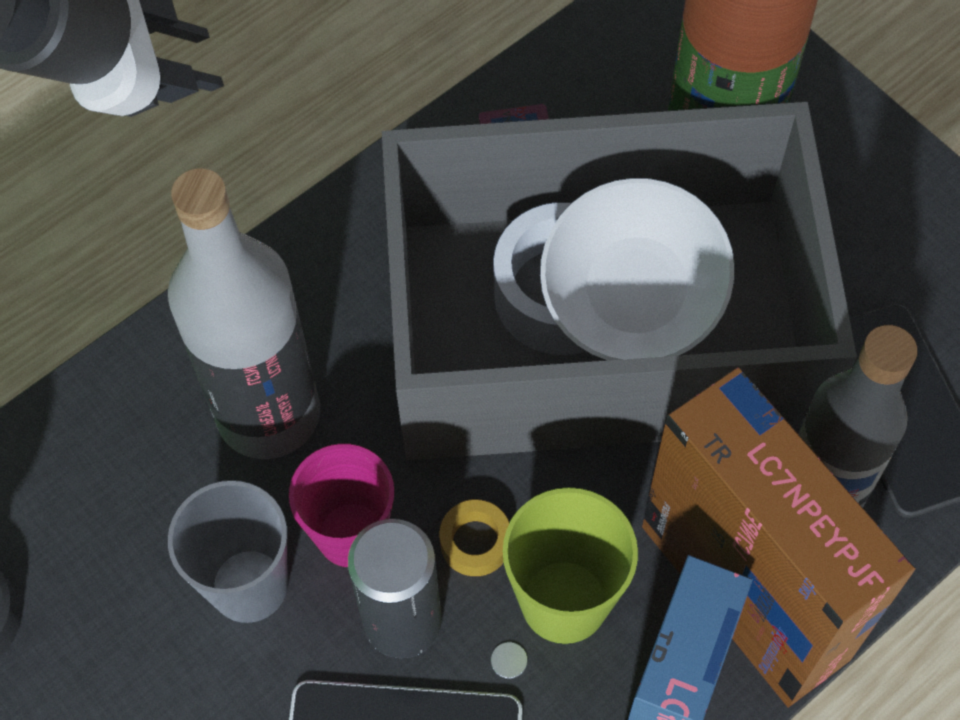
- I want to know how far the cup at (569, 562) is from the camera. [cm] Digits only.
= 112.8
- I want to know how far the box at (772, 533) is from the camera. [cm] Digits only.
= 93.5
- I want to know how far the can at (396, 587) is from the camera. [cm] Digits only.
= 98.7
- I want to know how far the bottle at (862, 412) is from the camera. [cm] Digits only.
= 98.9
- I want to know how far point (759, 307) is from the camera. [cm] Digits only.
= 121.4
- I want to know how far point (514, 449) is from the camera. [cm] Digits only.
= 116.4
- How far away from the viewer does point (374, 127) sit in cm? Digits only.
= 201.7
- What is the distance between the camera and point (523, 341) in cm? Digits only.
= 120.0
